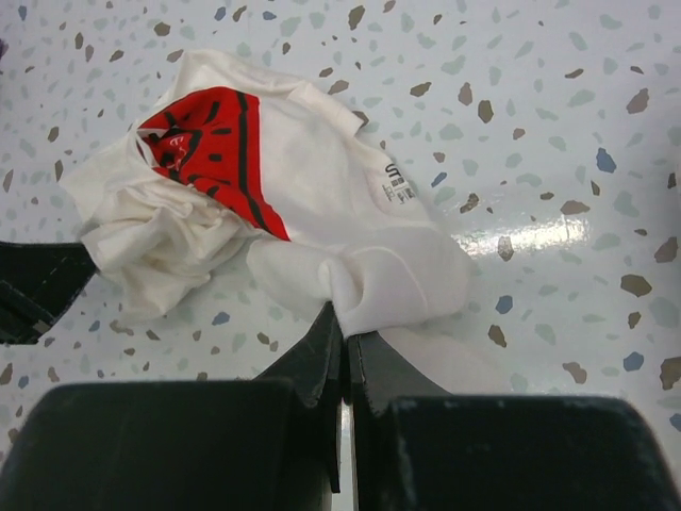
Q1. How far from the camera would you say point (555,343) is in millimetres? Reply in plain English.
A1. It's 325 millimeters away.

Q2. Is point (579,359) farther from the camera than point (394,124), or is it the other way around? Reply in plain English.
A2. Point (394,124) is the more distant one.

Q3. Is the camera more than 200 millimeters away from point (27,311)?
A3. Yes

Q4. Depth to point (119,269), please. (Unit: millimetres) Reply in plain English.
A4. It's 333 millimeters away.

